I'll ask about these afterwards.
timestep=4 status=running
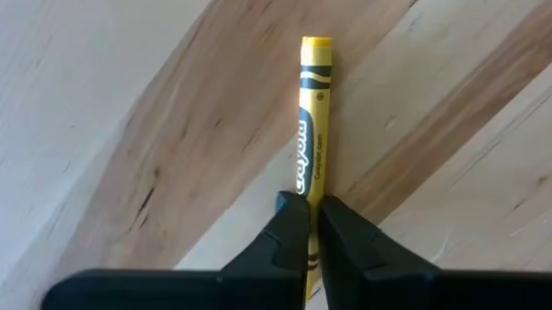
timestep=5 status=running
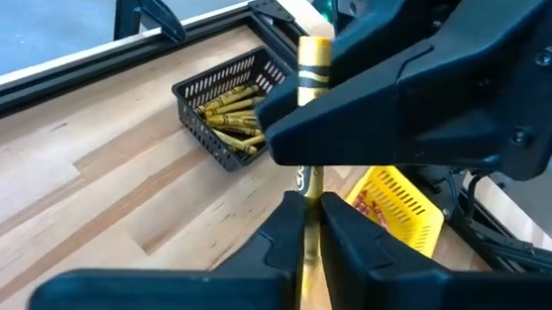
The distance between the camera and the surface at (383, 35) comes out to 10.9 cm.
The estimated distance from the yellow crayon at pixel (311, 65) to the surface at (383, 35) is 3.8 cm.
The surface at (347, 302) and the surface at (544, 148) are 6.9 cm apart.
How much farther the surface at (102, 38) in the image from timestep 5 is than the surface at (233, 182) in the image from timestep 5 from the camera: 107.5 cm.
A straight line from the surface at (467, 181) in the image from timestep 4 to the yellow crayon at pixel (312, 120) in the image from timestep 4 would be 5.4 cm long.
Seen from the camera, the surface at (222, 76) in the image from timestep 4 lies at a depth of 9.0 cm.
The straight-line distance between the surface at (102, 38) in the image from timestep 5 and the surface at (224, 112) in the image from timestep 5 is 134.8 cm.
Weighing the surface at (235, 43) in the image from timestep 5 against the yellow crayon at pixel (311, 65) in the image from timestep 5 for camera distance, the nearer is the yellow crayon at pixel (311, 65) in the image from timestep 5.
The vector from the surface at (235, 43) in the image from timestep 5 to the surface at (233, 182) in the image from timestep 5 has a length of 23.0 cm.
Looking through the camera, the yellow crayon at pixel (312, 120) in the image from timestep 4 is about 8.9 cm away.
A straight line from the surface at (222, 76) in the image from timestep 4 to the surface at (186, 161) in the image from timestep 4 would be 2.8 cm long.
